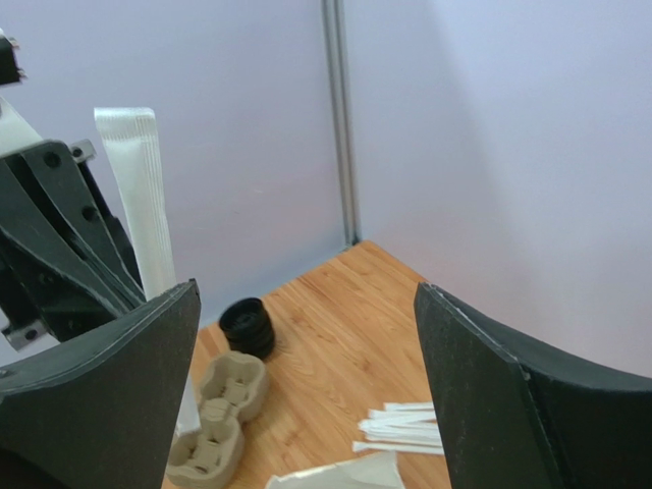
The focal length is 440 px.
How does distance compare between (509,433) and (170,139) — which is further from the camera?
(170,139)

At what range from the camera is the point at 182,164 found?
31.43 inches

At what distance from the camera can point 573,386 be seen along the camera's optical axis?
0.064 meters

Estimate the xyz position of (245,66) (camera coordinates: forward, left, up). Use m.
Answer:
(0.784, 0.147, 0.322)

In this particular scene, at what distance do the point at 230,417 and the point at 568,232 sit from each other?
1.817 ft

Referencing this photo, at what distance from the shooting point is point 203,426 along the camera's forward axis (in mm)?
665

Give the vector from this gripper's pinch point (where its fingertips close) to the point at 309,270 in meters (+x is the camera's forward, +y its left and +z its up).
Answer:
(0.953, 0.037, -0.049)

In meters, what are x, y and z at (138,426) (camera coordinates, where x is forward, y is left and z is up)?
(0.096, 0.042, -0.041)

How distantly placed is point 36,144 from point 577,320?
0.711 metres

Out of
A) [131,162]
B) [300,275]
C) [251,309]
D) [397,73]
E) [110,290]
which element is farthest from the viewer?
[300,275]

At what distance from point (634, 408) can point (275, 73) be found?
85.4 cm

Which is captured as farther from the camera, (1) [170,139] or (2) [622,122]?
(1) [170,139]

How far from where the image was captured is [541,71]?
1.796 feet

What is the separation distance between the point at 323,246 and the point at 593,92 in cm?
68.7

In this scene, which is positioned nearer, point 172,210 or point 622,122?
point 622,122

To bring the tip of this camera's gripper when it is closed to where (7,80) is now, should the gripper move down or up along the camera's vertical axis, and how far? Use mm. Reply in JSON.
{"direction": "up", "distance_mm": 97}

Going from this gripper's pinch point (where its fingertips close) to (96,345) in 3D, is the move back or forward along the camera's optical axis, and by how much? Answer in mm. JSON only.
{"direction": "back", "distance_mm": 59}

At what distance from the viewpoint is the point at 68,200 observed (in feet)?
0.711

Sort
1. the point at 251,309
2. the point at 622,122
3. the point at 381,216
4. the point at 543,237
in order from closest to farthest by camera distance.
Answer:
the point at 622,122
the point at 543,237
the point at 251,309
the point at 381,216

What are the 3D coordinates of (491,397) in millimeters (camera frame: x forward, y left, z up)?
(90, -33, -31)

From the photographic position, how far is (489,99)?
2.049 feet

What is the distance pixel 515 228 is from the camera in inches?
27.06

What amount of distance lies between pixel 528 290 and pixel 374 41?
49.7 centimetres

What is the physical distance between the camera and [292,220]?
3.294ft

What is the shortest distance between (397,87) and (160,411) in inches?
29.50

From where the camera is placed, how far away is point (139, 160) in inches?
5.03

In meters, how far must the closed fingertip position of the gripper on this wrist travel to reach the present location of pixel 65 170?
0.155
